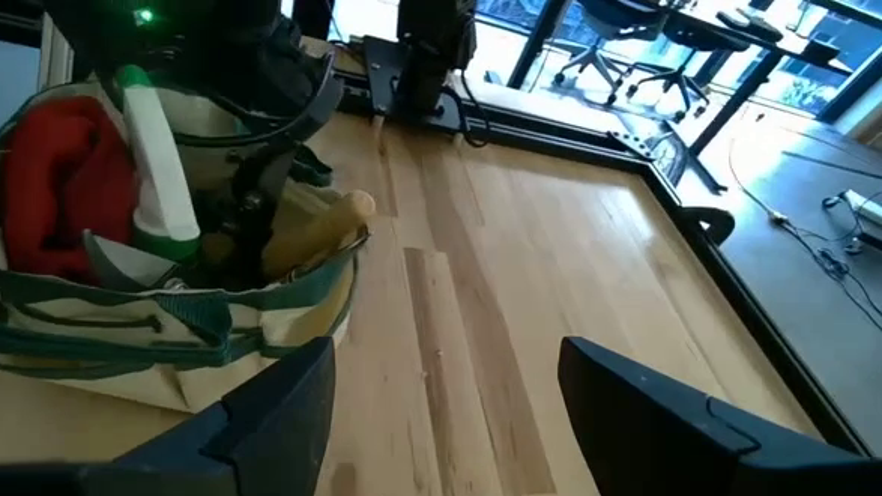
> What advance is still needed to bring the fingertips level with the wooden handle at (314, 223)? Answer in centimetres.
roughly 15.2 cm
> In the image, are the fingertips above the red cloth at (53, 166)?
no
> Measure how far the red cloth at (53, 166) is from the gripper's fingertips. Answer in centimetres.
roughly 20.5 cm
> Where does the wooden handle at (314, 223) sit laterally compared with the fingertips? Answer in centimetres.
left: 6.2 cm
